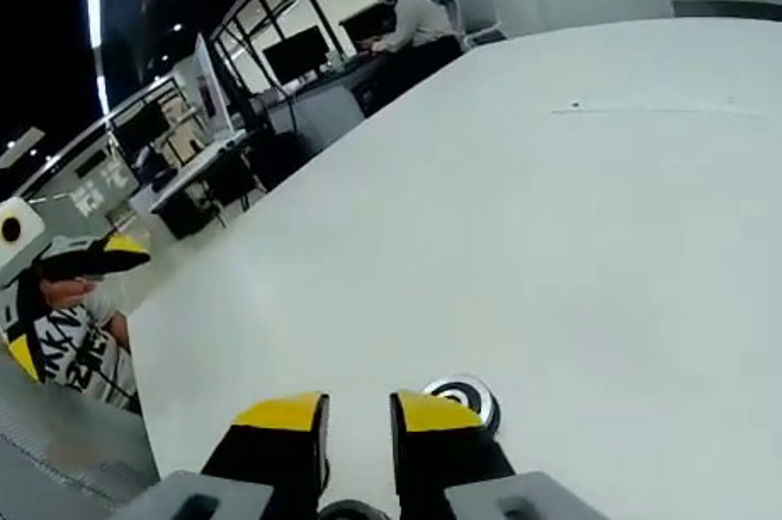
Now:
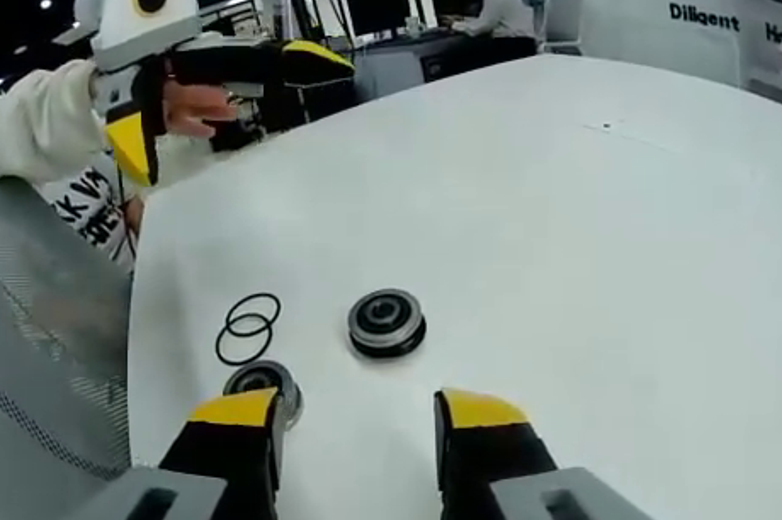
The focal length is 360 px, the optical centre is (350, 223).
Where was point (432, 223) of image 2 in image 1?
[441, 274]
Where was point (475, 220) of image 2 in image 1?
[485, 256]
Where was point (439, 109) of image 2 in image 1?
[394, 139]
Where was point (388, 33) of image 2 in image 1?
[312, 74]
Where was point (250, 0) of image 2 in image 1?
[171, 79]
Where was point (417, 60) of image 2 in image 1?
[348, 92]
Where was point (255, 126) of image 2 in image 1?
[210, 202]
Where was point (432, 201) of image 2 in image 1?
[431, 248]
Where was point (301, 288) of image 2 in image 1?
[328, 391]
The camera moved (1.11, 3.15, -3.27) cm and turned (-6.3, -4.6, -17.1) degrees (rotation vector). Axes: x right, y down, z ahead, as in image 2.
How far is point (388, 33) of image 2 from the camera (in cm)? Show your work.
Same point in image 1: (312, 74)
Lens distortion: too large to triangulate
Estimated depth: about 255.1 cm
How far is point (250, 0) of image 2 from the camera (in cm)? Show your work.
Same point in image 1: (171, 79)
Lens distortion: too large to triangulate
Estimated depth: about 469.2 cm
